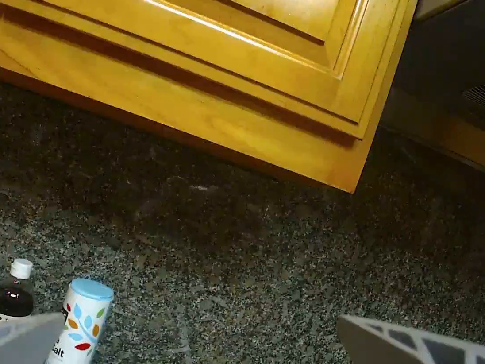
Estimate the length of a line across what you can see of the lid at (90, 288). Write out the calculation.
Actual size: about 6.5 cm
Edges: (71, 282), (113, 296)
Size in the image = sqrt((113 - 71)^2 + (296 - 282)^2) = 44 px
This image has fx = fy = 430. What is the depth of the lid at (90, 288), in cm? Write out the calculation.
Depth = focal length * actual size / size in the image = 430 * 6.5 / 44 = 63.5 cm
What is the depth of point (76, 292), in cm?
60.9
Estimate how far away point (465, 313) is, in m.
0.86
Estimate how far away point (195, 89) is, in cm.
45.4
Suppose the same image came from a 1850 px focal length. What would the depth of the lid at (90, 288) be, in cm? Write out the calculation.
Depth = focal length * actual size / size in the image = 1850 * 6.5 / 44 = 273.3 cm
